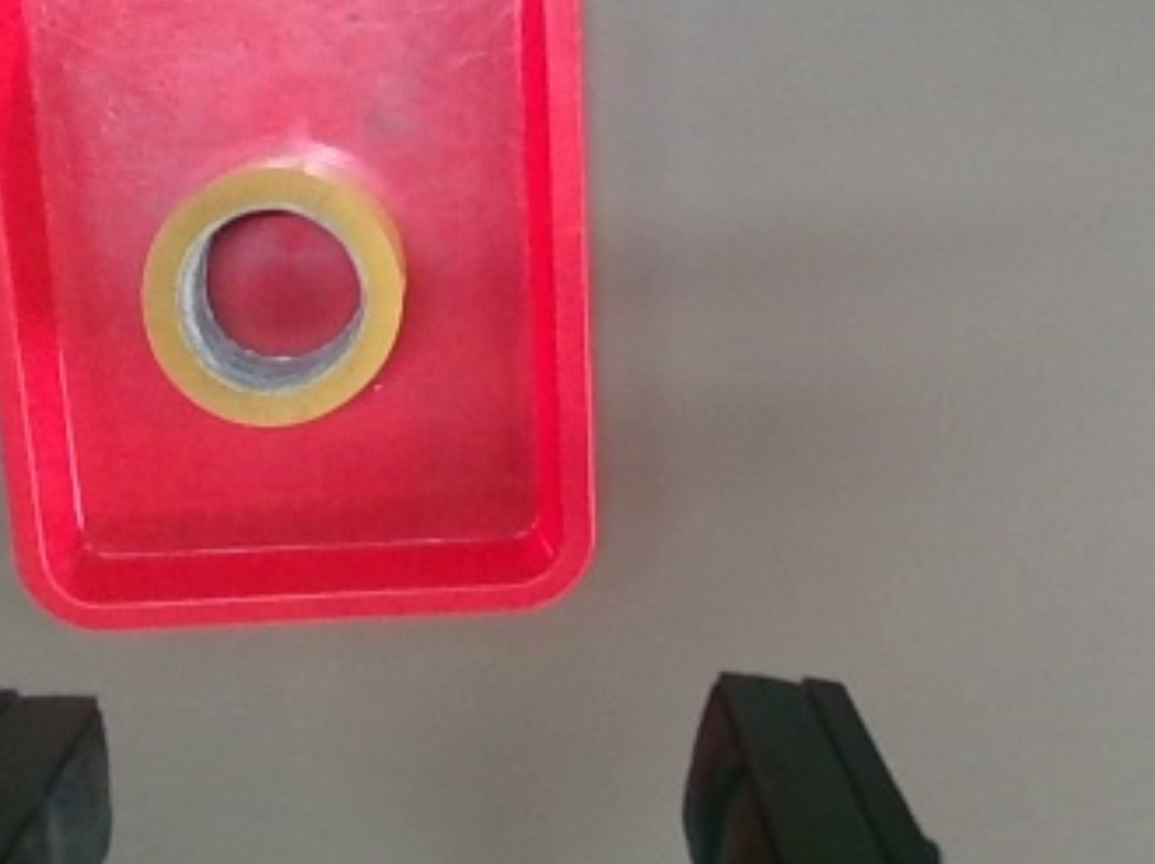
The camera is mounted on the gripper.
object width the tape at [232, 383]: 4.4 inches.
